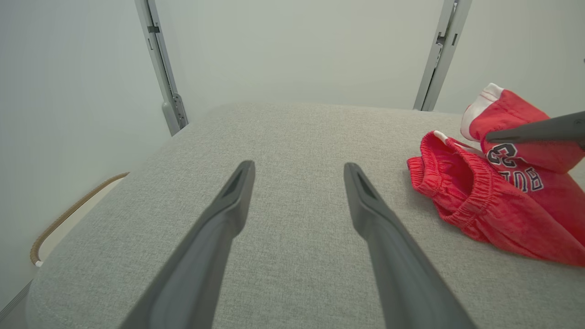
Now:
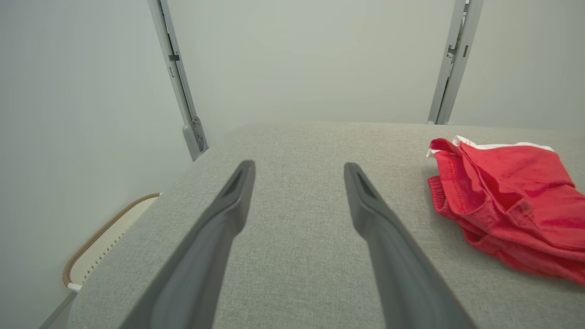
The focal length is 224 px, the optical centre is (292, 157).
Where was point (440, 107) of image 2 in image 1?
[427, 94]
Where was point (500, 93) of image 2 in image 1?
[484, 84]
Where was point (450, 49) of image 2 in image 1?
[440, 36]
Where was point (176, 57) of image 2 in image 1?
[156, 29]
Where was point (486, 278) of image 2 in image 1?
[457, 258]
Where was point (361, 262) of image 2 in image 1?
[334, 240]
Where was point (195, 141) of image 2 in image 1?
[175, 119]
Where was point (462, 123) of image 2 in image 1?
[446, 109]
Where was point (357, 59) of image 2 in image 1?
[346, 41]
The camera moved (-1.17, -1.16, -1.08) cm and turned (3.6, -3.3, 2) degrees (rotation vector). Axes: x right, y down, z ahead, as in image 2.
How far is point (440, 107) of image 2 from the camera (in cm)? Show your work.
In image 1: (427, 94)
Lens distortion: small
Without the rotation = (427, 94) rotated by (-3.6, 3.3, -2) degrees = (441, 102)
Disparity in y = 102 - 107 = -5 px, too small to triangulate
Depth: about 80.7 cm
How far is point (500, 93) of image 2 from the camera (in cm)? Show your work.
In image 1: (484, 84)
Lens distortion: too large to triangulate
Depth: about 73.5 cm
